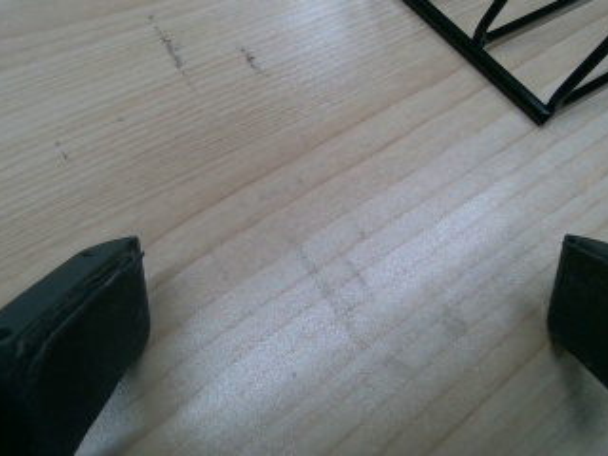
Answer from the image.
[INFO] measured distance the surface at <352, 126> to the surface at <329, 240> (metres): 0.039
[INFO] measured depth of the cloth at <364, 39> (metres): Not in view
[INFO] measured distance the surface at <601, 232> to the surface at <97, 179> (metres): 0.139
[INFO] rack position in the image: <489, 75>
